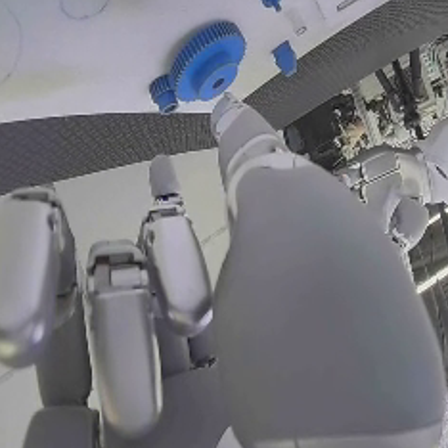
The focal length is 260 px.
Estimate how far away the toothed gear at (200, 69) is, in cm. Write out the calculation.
Physical span ≈ 6.0 cm
Edge pixels: (177, 93), (239, 31)
Apparent span = √((239 - 177)² + (93 - 31)²) = 88 px
Depth = focal length · physical span / apparent span = 260 · 6.0 / 88 = 17.7 cm
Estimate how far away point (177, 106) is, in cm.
20.7
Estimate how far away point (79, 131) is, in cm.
20.6
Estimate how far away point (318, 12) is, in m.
0.20
